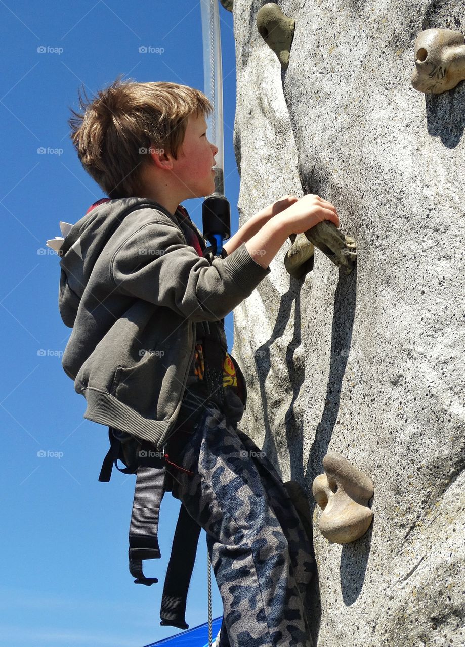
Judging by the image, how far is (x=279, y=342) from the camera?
8.91ft

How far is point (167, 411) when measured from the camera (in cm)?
192

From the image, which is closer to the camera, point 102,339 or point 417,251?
point 417,251

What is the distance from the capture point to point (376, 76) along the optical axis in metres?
1.96

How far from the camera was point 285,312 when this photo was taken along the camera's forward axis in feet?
9.09

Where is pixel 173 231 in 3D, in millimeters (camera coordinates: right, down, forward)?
(-171, -267, 2045)

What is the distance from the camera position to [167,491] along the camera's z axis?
7.04 ft

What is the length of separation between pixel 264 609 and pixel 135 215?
1156 mm

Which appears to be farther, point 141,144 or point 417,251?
point 141,144

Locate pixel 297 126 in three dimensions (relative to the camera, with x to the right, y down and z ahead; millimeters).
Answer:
(215, -653, 2346)

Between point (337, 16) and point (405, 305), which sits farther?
point (337, 16)

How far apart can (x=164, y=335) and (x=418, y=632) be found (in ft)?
3.31

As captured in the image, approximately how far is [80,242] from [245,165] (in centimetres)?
143

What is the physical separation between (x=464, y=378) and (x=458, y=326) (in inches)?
4.8

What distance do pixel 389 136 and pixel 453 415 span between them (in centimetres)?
76

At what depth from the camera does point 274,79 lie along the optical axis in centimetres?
332

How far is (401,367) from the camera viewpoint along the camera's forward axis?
170 centimetres

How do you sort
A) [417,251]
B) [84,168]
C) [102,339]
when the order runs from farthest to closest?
[84,168]
[102,339]
[417,251]

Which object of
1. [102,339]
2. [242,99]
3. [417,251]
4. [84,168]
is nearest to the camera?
[417,251]

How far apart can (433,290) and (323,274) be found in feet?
1.94

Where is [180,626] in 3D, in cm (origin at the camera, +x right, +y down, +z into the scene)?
(-15, 90, 210)

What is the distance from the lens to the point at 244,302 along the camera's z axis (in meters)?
3.18

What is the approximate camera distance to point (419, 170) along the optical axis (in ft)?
5.73
